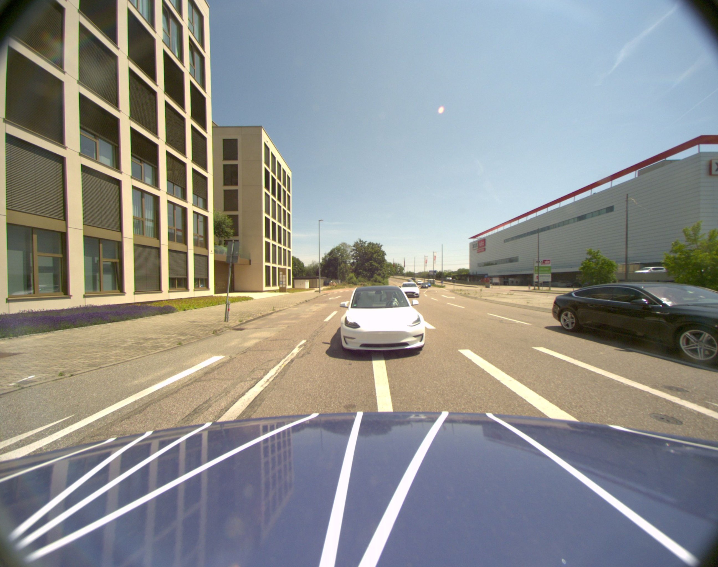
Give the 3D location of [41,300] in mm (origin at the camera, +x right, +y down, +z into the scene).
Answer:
(-13806, 611, 10927)

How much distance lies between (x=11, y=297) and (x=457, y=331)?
17621mm

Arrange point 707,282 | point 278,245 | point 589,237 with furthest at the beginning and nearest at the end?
1. point 589,237
2. point 278,245
3. point 707,282

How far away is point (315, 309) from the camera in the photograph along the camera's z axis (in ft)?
53.8

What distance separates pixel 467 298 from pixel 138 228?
2525 cm

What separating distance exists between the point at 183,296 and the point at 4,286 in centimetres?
970

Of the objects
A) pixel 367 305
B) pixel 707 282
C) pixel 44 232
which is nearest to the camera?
pixel 367 305

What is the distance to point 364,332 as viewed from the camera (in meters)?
5.08

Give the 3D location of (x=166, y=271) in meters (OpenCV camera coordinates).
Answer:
(-13.68, -1.04, 17.83)

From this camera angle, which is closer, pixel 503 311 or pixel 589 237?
pixel 503 311

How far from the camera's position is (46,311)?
1108 cm

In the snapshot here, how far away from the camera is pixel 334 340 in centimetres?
747

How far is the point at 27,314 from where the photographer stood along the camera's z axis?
33.2 feet

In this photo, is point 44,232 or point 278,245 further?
point 278,245

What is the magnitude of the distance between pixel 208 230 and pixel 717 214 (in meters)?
89.7

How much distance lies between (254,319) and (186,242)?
12810 mm

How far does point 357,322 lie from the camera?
5.59 metres

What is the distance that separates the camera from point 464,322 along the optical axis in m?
9.85

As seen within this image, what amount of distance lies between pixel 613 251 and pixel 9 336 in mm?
100064

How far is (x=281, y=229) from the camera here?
43.1m

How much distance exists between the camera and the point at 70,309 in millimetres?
11962

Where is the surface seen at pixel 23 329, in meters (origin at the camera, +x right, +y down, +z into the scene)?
(-10.00, 1.29, 7.48)

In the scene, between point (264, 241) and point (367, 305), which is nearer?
point (367, 305)
